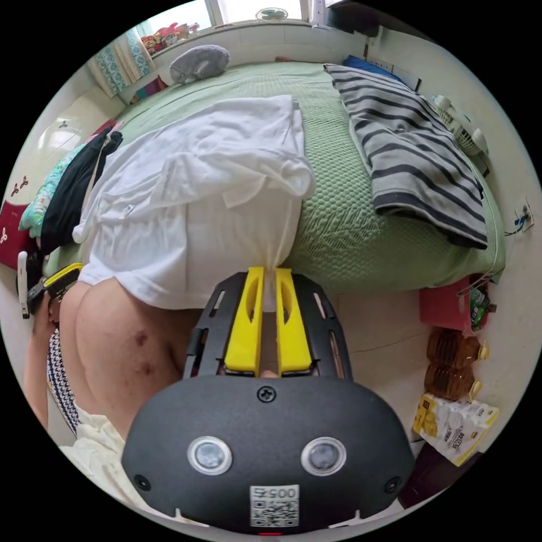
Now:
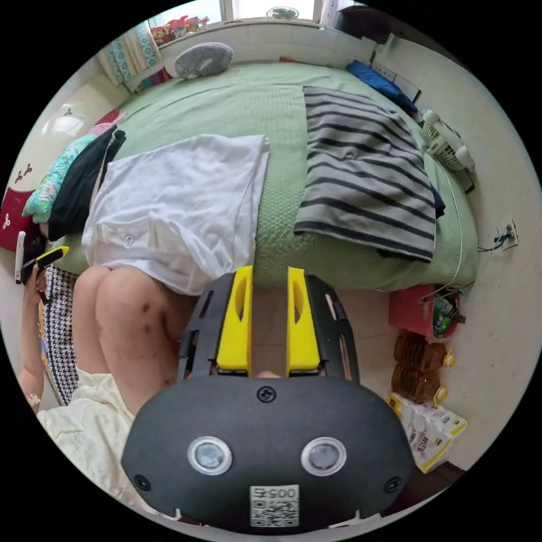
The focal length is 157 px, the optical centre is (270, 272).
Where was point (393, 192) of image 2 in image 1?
[452, 170]
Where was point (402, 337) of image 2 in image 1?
[435, 335]
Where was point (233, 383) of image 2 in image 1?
on the gripper
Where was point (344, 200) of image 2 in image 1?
[423, 171]
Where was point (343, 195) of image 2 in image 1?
[421, 165]
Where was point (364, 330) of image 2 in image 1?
[398, 333]
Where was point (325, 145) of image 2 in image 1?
[373, 116]
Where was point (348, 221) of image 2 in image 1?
[431, 198]
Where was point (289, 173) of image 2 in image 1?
[336, 145]
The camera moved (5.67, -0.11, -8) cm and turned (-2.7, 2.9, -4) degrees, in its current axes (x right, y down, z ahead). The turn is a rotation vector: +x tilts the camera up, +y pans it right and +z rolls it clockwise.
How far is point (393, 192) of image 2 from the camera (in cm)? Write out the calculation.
Match in image 1: (452, 170)
Lens distortion: too large to triangulate
Depth by eye ≈ 17.2 cm
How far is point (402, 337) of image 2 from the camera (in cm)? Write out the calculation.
Match in image 1: (435, 335)
Lens distortion: too large to triangulate
Depth by eye ≈ 56.5 cm
